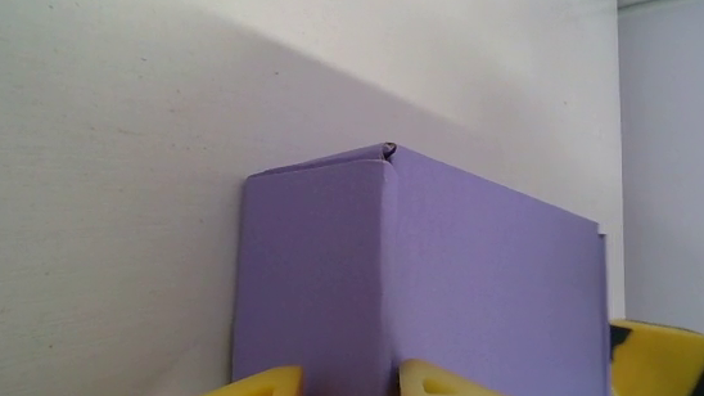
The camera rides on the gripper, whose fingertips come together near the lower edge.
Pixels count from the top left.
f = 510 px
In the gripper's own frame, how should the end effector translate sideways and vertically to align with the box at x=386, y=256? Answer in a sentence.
In the gripper's frame, pointing the fingers straight at the box at x=386, y=256 calls for a shift of 0.6 cm right and 2.5 cm up.
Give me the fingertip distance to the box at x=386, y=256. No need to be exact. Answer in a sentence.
Measured at the fingertips, my distance to the box is 1 inch.
